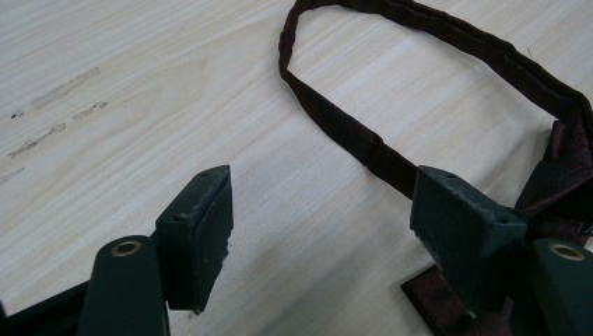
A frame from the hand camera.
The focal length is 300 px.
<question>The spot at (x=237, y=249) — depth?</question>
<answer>12.7 centimetres</answer>
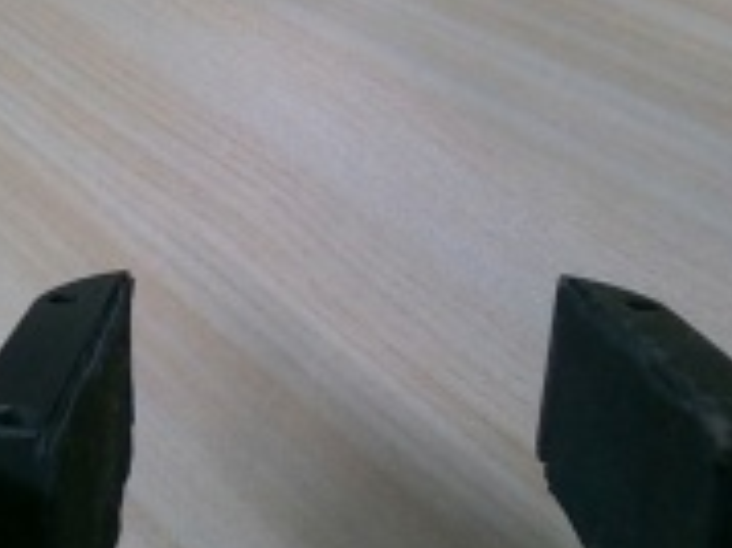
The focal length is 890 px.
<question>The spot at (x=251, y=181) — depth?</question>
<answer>15.2 centimetres</answer>
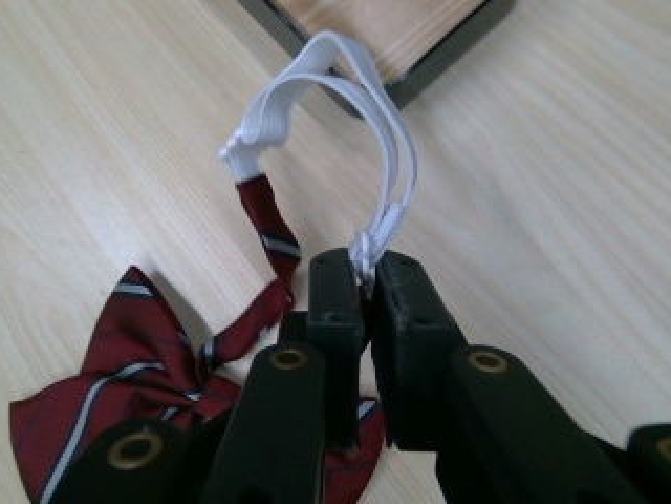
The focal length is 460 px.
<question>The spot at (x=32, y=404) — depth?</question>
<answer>19.3 centimetres</answer>
